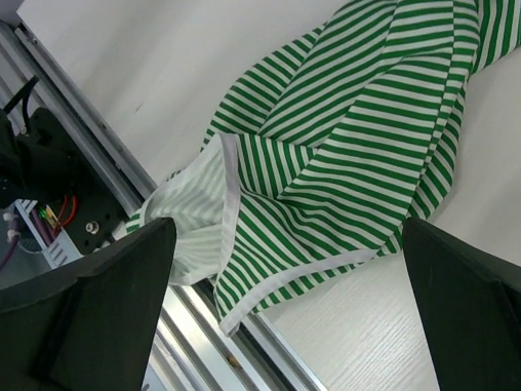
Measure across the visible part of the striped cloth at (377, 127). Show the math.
Real size ≈ 19.1 cm
Edges: (289, 44), (447, 192)
Size in pixels = √((447 − 289)² + (192 − 44)²) = 216 px
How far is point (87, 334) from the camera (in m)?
0.087
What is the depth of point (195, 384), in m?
0.378
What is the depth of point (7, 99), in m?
0.538
